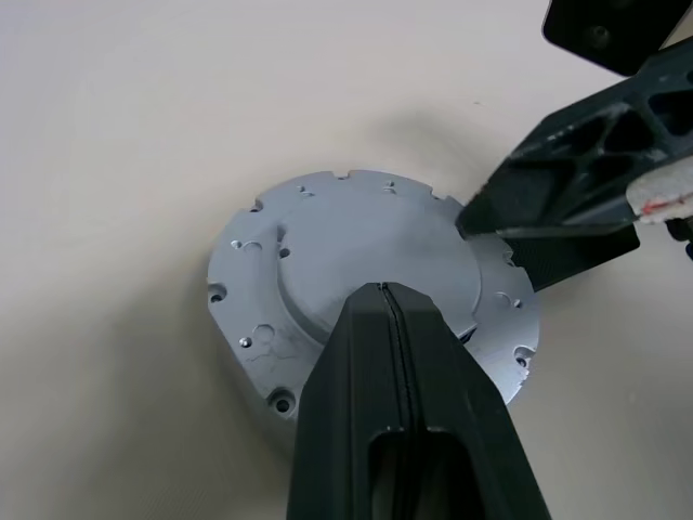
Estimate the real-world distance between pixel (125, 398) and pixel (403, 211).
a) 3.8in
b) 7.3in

a

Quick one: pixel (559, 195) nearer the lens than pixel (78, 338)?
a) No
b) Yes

b

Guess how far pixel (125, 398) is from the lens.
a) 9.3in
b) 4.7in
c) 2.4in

b

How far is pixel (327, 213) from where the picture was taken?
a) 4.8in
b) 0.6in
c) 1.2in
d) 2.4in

a

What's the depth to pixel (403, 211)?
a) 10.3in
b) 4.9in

b

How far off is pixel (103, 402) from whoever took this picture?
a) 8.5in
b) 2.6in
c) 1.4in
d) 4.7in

d

